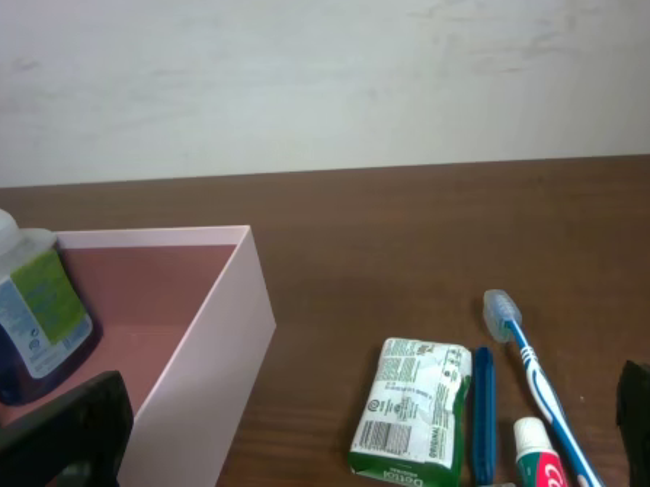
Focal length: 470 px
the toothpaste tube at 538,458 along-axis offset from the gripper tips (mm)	90
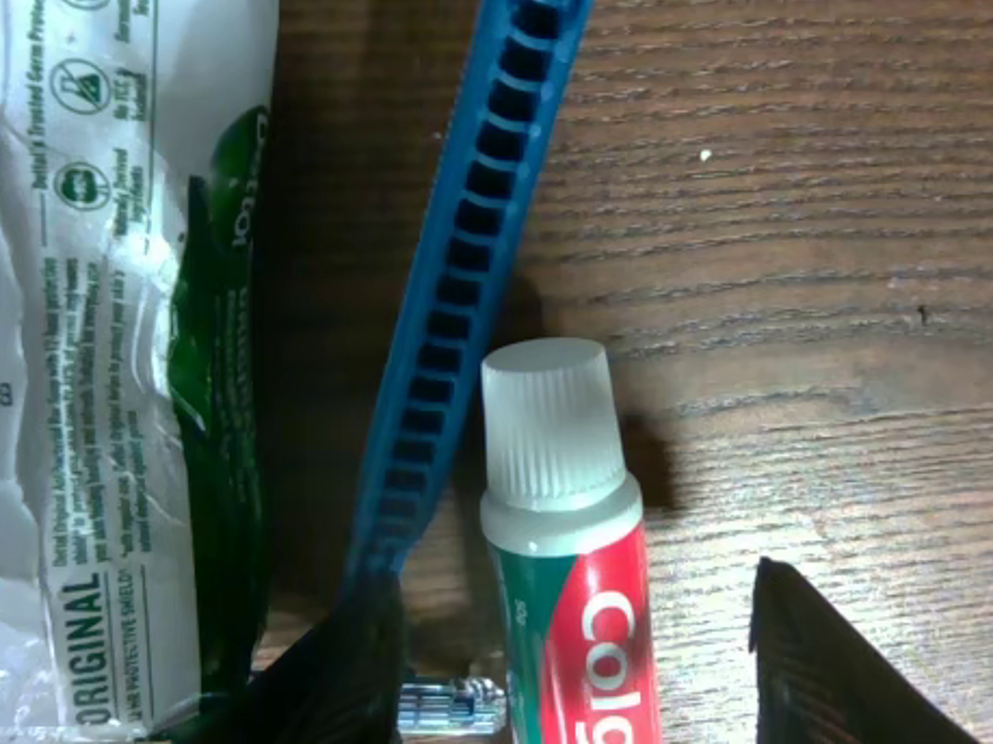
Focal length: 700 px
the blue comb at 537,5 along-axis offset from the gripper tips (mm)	20
